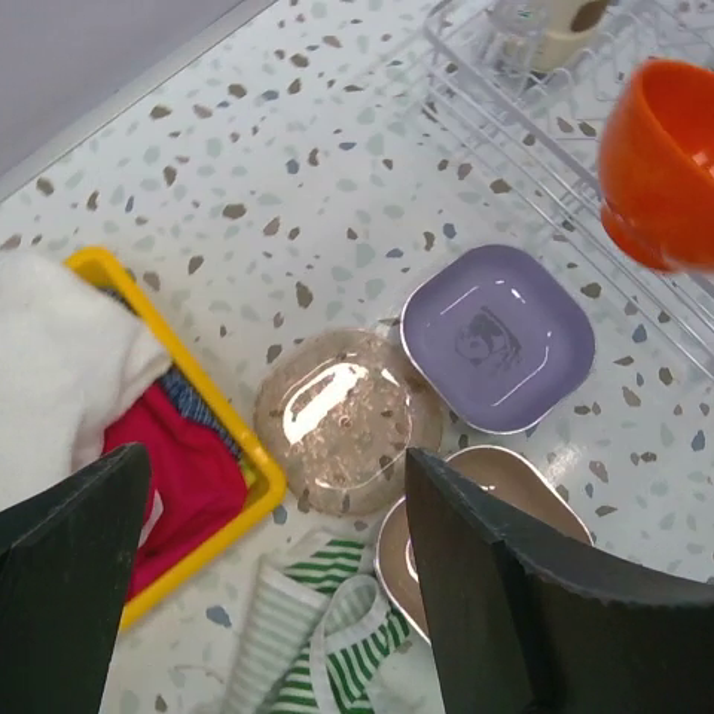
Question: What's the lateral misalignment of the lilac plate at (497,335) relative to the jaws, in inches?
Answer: right: 7.0 in

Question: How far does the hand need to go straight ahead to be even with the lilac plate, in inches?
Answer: 10.8 in

